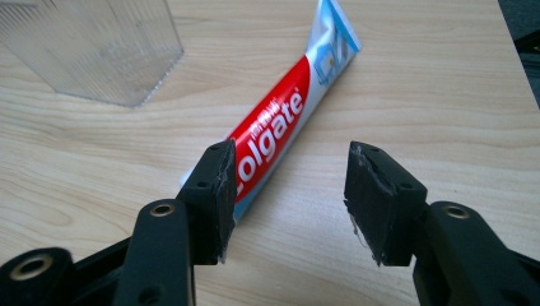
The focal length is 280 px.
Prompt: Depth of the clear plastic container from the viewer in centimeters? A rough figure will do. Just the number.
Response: 19

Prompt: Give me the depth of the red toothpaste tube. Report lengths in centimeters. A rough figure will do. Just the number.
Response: 15

